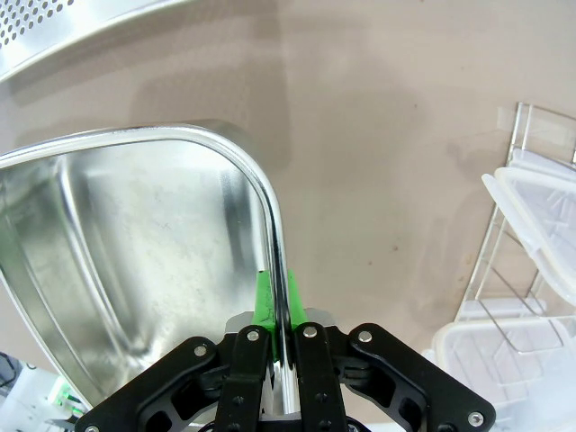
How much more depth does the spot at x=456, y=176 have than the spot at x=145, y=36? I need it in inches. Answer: 1.5 in
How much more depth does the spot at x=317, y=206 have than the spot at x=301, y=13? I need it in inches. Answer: 2.5 in
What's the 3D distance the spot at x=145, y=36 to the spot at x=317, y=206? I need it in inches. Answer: 7.9 in
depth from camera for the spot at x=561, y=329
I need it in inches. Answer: 10.6 in
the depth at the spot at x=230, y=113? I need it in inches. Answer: 9.4 in
